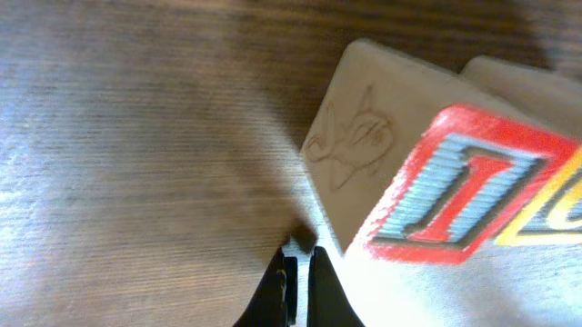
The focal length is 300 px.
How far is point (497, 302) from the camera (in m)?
0.16
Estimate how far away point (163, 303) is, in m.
0.10
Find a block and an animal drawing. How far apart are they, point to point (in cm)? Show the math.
Block: at (419, 145), depth ≈ 4.0 cm
Animal drawing: at (355, 144), depth ≈ 5.3 cm
Gap across the image ≈ 0.6 cm
Depth gap = 5.3 − 4.0 = 1.3 cm
Distance = √(gap across the image² + depth gap²) = √(0.6² + 1.3²) = 1.4 cm
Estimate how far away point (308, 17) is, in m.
0.06
